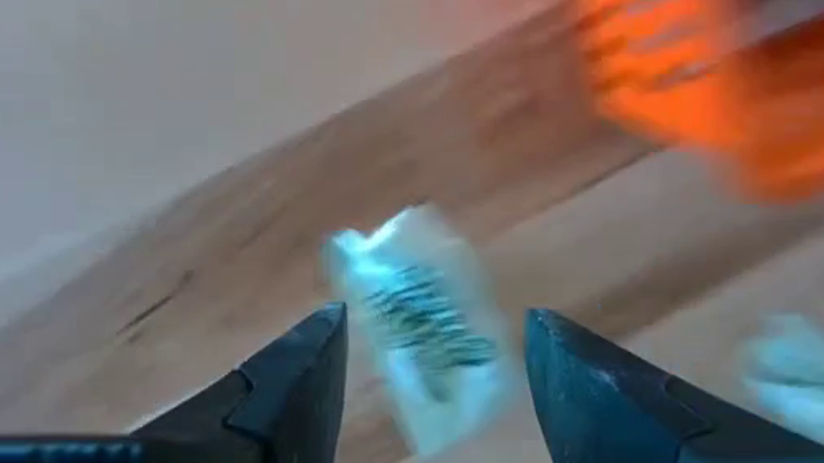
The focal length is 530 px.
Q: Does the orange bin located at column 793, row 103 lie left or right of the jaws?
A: Relative to the end effector, the orange bin located at column 793, row 103 falls on the right.
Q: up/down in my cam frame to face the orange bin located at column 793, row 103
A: Per the wrist feed, pointing the jaws at the orange bin located at column 793, row 103 needs a move up.
